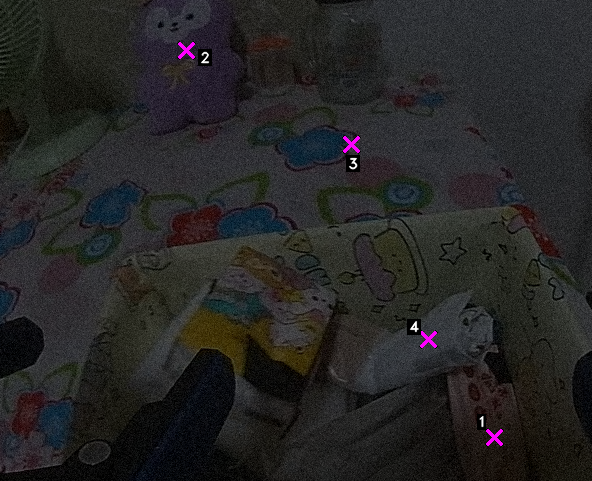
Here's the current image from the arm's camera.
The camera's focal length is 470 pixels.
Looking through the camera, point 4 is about 17.2 cm away.
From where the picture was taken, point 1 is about 17.4 cm away.
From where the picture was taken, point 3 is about 47.3 cm away.
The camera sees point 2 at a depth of 53.7 cm.
